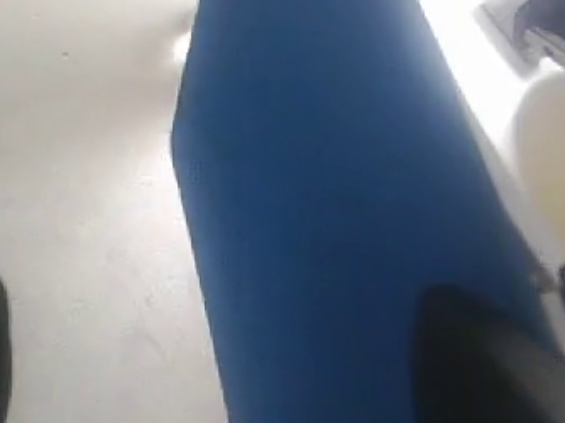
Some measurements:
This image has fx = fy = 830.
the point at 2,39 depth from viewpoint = 15.9 inches
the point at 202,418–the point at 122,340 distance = 1.9 inches
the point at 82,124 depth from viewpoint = 16.2 inches
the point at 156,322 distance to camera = 14.8 inches
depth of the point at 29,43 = 16.4 inches
